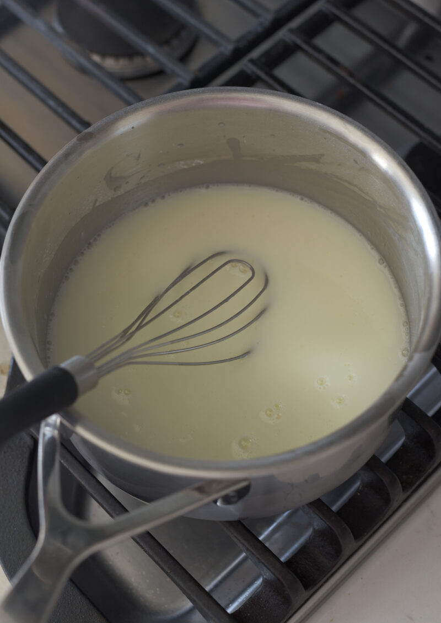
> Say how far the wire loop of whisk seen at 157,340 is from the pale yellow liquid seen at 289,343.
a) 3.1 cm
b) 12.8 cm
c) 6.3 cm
c
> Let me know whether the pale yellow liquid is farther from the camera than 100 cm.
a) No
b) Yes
a
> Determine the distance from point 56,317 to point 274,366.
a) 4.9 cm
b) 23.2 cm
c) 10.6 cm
c
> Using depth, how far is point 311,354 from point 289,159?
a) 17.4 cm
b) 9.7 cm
b
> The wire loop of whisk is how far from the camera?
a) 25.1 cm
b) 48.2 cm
b
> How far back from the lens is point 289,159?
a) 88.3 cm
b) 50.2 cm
b
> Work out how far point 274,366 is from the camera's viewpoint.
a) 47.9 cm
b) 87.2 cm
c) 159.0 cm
a
